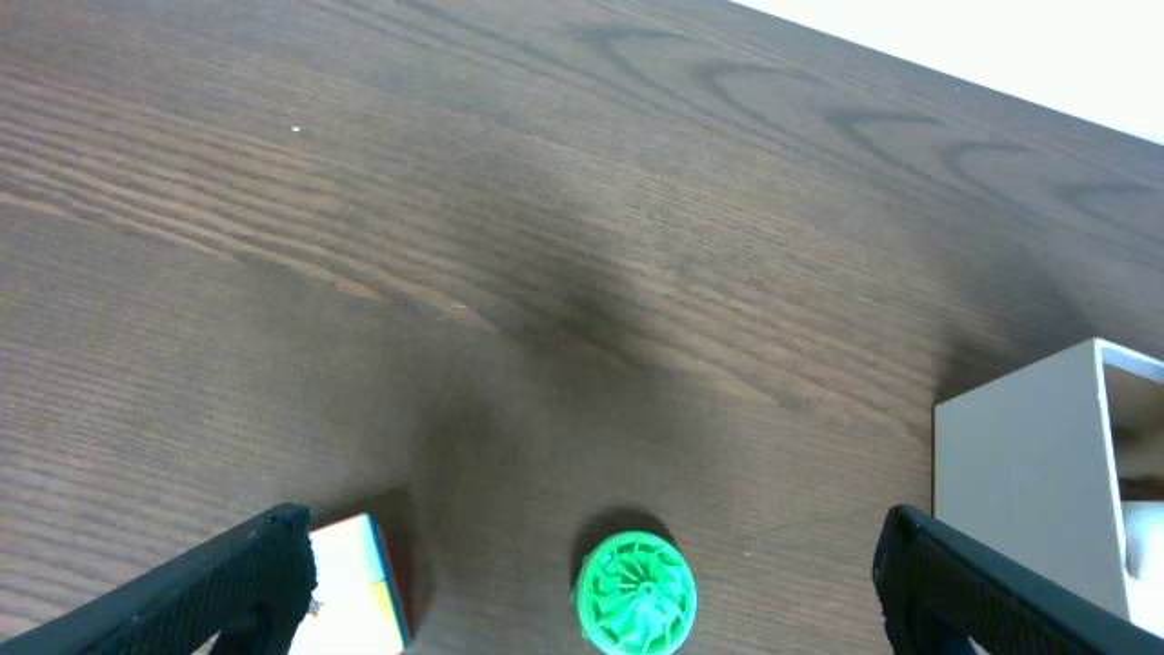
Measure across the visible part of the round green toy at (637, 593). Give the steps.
Physical size ≈ 5.3 cm
Edges: (573, 593), (695, 593)
Apparent size = 695 - 573 = 122 px
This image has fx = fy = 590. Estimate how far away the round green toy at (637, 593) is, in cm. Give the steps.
Distance from the camera = focal length · physical size / apparent size = 590 · 5.3 / 122 = 25.6 cm
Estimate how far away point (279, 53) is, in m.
0.369
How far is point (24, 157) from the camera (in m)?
0.304
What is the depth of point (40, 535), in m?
0.236
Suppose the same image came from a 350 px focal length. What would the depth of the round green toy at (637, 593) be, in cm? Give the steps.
Distance from the camera = focal length · physical size / apparent size = 350 · 5.3 / 122 = 15.2 cm
